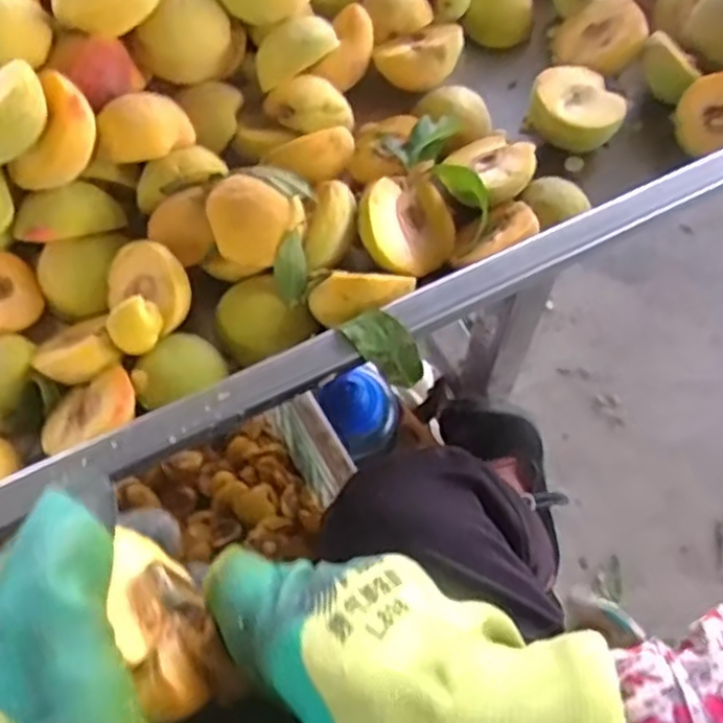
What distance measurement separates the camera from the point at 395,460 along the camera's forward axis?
17.19 inches

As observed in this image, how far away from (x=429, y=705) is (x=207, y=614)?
0.079 m

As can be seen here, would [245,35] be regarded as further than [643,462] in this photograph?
No

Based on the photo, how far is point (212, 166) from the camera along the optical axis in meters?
0.483

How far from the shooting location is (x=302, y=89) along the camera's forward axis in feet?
1.665

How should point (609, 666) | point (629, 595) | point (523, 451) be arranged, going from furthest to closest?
1. point (629, 595)
2. point (523, 451)
3. point (609, 666)

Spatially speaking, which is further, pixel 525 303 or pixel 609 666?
pixel 525 303

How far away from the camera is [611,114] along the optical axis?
52.3cm

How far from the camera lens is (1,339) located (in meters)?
0.449

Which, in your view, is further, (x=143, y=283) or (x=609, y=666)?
(x=143, y=283)

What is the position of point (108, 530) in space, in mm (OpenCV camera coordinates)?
(-81, 54, 243)

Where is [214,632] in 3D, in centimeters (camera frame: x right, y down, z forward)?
(-4.8, 8.8, 24.8)

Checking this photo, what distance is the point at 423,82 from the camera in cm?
55.1

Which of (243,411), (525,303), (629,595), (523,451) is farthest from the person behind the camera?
(629,595)

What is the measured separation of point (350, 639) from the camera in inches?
8.95

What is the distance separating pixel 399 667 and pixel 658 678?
0.248 ft

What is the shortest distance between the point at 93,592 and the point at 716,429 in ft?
2.680

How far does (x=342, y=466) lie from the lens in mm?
571

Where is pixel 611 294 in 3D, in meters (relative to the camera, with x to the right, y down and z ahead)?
(0.331, -0.089, 1.004)

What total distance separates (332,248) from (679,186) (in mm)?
225

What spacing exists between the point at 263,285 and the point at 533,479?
40.0 centimetres

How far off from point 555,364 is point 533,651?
2.391ft

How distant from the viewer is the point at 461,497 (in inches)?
16.32
